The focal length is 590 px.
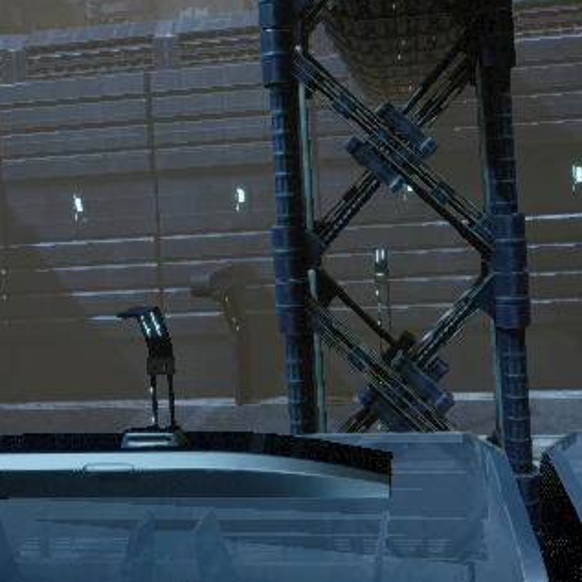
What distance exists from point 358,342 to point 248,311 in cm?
1461

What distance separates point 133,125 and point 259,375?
400 inches

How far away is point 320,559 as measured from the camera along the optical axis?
764 cm

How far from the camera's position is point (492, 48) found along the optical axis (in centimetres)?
611

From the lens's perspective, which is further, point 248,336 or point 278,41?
point 248,336

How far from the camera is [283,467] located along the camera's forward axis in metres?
4.41

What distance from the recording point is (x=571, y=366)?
19.7 m

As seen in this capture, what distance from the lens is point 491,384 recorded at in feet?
66.9

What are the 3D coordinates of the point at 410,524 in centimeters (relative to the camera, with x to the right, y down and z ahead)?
(262, 481, 1320)

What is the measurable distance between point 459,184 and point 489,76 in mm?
13661

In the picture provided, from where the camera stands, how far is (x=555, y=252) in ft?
62.2

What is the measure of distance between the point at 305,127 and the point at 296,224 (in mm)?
1462

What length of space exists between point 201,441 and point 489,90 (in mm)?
4774

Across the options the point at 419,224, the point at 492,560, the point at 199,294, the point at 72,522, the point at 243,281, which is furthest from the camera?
the point at 243,281

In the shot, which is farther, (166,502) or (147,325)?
(166,502)

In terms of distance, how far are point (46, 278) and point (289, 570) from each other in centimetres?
1946

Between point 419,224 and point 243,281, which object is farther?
point 243,281

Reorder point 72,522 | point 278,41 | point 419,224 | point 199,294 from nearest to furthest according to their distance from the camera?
point 278,41 → point 72,522 → point 199,294 → point 419,224

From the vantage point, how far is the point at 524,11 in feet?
59.6

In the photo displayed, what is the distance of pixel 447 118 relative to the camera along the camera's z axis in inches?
745

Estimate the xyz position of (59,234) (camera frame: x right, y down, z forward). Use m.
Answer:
(-8.50, -2.32, 22.83)

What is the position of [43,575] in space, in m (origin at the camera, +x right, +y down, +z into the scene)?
(-2.36, 2.69, 6.54)

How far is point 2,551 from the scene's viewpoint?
20.4ft
